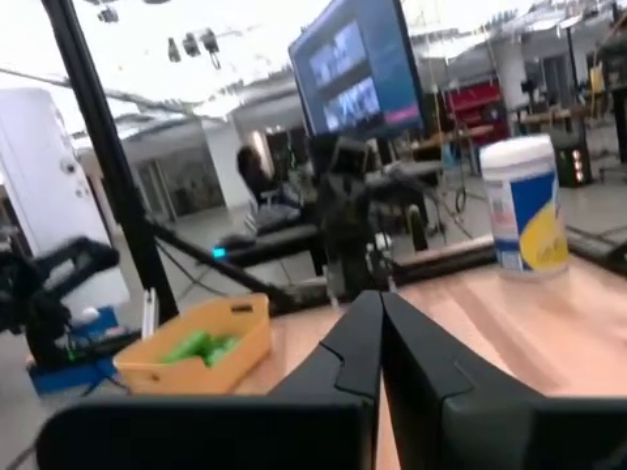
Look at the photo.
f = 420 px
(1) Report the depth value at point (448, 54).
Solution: 518.8 cm
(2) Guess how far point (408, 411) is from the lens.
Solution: 7.7 cm
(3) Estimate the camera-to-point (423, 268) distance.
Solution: 78.3 cm
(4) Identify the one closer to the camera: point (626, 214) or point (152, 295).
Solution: point (152, 295)
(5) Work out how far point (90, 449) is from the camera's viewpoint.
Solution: 3.8 cm
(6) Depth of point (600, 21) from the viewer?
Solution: 474.8 cm
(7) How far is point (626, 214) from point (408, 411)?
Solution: 419.1 cm
